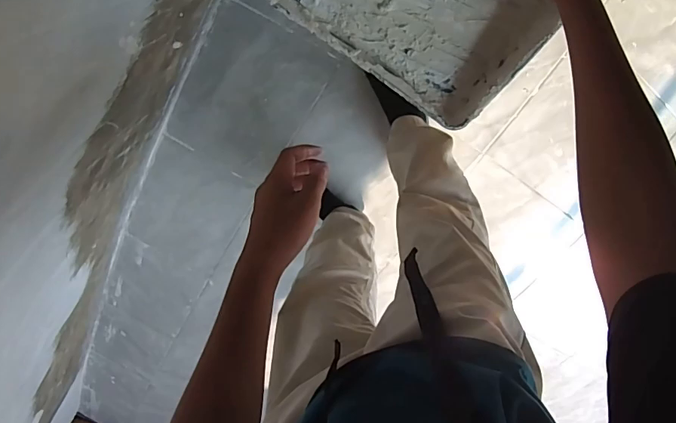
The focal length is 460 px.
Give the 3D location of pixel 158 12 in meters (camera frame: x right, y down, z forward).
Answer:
(-0.274, -0.301, 0.623)

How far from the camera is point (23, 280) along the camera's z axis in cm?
62.4

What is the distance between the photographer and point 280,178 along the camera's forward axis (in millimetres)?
434

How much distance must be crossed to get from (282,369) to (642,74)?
1020mm

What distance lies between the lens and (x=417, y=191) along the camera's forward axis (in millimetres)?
731

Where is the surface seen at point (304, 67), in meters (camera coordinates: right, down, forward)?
(-0.076, -0.324, 1.010)

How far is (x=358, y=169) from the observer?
1.130 meters

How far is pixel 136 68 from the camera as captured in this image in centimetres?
67.9

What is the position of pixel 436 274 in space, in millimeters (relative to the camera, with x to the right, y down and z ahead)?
(120, 77, 555)

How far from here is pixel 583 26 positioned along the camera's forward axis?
1.026ft

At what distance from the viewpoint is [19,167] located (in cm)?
42.7

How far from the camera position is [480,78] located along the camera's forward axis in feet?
1.666

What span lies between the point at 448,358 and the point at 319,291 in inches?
16.27

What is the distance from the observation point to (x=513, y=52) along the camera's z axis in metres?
0.483

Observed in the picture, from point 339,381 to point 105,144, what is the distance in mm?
580
